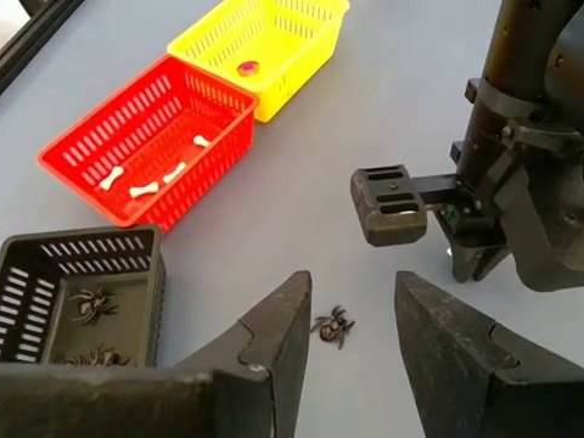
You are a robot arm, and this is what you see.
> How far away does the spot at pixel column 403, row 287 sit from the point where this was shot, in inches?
3.6 inches
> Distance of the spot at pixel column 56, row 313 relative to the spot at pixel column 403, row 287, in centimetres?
30.4 centimetres
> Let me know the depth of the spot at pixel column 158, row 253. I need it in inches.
10.8 inches
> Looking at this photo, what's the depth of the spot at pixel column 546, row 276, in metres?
0.168 metres
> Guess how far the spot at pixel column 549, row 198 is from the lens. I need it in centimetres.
17.0 centimetres
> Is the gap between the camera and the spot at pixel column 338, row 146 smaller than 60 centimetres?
yes
